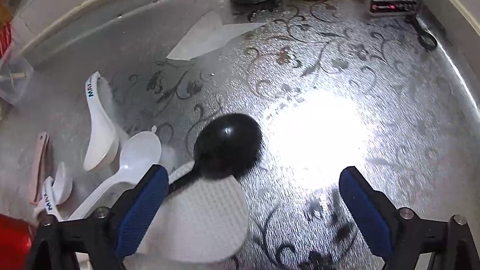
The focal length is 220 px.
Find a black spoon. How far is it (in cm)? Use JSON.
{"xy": [226, 145], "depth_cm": 12.6}
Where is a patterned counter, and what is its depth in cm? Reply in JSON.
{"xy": [355, 66], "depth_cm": 16.5}
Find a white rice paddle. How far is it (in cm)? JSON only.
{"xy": [209, 220], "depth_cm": 12.4}
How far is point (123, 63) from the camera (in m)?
0.22
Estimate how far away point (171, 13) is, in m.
0.25
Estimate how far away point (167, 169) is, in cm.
14.6
